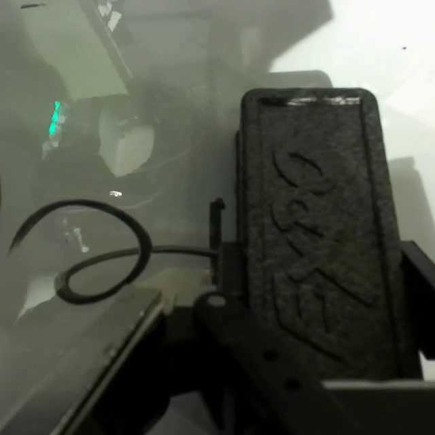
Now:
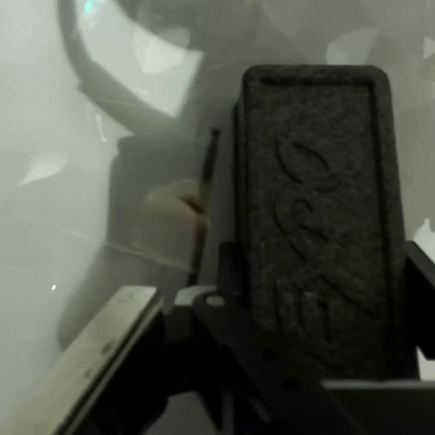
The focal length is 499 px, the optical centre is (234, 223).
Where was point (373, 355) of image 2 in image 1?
moved
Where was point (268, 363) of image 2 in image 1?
on the gripper
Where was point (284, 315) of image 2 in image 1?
moved
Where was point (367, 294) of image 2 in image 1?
moved
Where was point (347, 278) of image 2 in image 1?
moved
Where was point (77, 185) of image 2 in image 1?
hidden
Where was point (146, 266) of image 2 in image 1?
hidden
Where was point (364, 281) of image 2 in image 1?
moved
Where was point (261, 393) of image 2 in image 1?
on the gripper
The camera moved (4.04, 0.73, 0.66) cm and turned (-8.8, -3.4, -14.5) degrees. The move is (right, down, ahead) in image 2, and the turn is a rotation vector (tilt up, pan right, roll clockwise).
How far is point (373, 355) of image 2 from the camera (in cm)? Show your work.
Match in image 1: it moved, so can't triangulate
Depth by eye ≈ 14.0 cm
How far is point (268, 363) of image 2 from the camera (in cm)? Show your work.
Match in image 1: it moves with the camera, so can't triangulate
Depth by eye ≈ 9.3 cm
